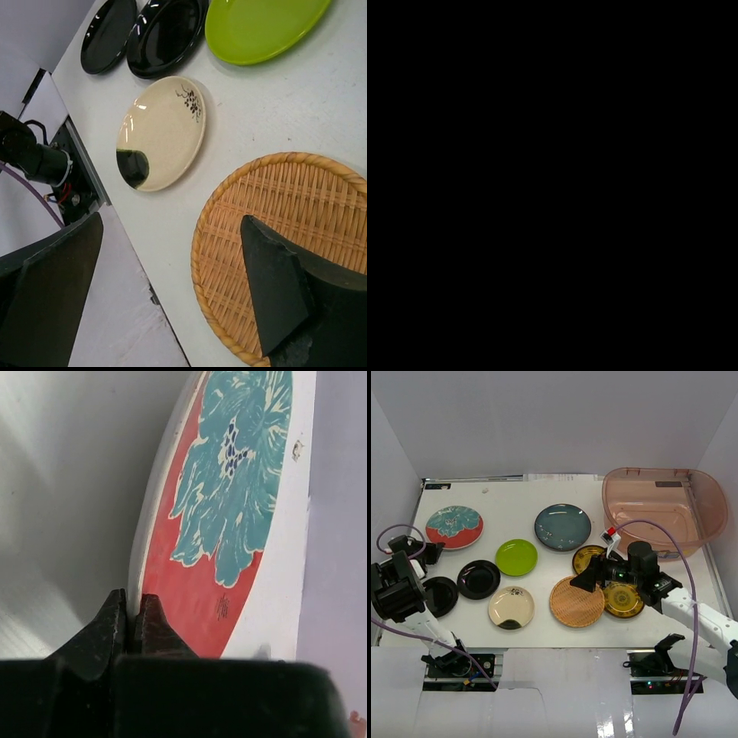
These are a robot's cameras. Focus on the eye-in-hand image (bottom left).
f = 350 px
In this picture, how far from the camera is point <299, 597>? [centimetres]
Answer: 65.8 cm
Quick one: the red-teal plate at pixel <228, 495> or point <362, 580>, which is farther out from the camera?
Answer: point <362, 580>
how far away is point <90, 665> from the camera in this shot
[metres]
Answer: 0.072 m
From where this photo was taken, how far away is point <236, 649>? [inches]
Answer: 15.9 in
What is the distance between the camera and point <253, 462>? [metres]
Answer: 0.235 m
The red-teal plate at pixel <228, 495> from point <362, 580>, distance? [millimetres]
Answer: 500 mm
